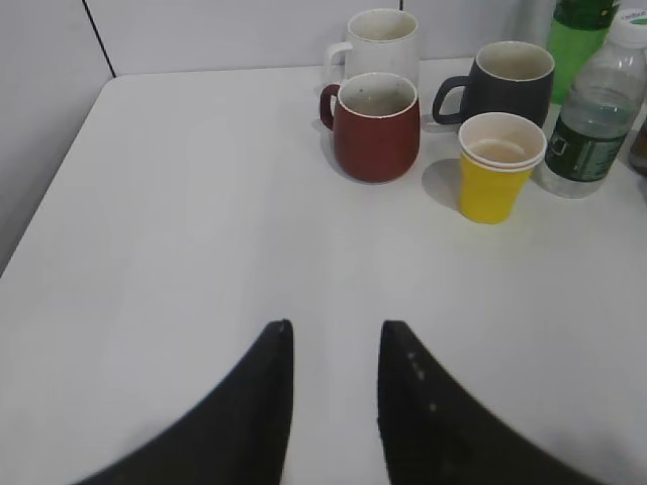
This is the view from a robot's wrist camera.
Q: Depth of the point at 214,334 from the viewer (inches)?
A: 15.6 in
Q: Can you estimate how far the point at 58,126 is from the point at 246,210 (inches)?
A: 11.2 in
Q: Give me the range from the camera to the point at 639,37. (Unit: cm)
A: 38.0 cm
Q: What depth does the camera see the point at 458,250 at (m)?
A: 0.445 m
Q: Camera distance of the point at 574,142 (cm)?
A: 44.3 cm
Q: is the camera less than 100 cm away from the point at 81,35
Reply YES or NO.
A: YES
